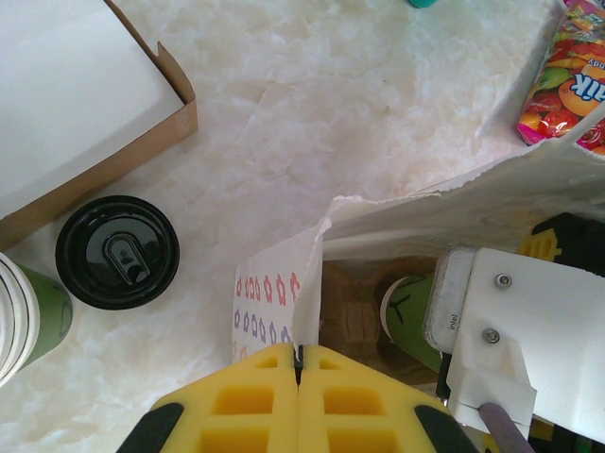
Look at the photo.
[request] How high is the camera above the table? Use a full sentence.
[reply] The camera is 13.7 inches above the table.
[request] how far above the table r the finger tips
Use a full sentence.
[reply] The tool tip's height over the table is 10.0 inches.
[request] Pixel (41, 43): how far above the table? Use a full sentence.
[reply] Pixel (41, 43) is 1.1 inches above the table.
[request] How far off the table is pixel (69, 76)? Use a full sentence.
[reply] Relative to the table, the height of pixel (69, 76) is 1.0 inches.
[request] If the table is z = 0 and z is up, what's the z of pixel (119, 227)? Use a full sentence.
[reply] Measured up from the table, pixel (119, 227) is at 0.9 inches.
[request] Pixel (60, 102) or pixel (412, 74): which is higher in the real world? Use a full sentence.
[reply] The one that's higher is pixel (60, 102).
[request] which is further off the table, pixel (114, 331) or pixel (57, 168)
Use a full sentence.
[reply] Of pixel (114, 331) and pixel (57, 168), pixel (57, 168) is higher.
